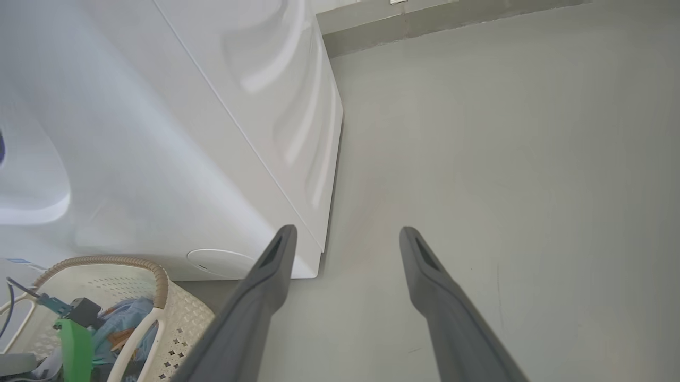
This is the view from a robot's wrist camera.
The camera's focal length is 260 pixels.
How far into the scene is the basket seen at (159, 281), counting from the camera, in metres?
Around 0.284 metres.

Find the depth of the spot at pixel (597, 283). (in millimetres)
Around 247 millimetres.

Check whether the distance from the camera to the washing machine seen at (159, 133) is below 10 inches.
Yes.

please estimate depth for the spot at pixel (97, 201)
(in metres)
Around 0.210 metres.

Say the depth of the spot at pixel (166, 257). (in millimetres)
Around 301 millimetres.

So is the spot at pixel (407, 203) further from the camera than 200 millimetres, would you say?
Yes.

